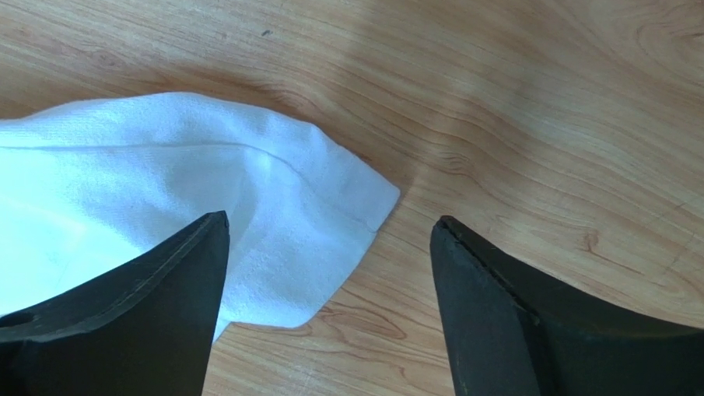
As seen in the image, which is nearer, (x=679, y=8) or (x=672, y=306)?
(x=679, y=8)

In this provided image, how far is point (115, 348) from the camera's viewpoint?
0.074 metres

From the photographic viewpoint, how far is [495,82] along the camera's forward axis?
15.4cm

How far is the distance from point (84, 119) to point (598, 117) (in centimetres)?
16.6

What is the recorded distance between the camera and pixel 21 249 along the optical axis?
184 millimetres

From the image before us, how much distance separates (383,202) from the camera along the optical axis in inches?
6.88

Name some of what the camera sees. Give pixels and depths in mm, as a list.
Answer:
- white shirt (72, 191): 170 mm
- bench (597, 28): 144 mm

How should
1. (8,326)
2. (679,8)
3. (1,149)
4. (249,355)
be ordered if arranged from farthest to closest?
1. (249,355)
2. (1,149)
3. (679,8)
4. (8,326)

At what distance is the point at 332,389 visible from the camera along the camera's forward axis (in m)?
0.220

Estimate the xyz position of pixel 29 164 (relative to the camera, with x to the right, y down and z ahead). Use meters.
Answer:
(-0.112, -0.012, 0.168)

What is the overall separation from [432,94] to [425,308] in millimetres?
84

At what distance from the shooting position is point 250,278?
183 mm

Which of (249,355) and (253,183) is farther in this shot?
(249,355)

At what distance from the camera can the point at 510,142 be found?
6.39 inches

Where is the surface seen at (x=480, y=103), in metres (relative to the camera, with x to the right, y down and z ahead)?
(0.040, -0.030, 0.157)

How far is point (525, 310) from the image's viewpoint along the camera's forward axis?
0.262 feet

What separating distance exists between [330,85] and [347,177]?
1.23 inches

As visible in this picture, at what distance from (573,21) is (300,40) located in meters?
0.080
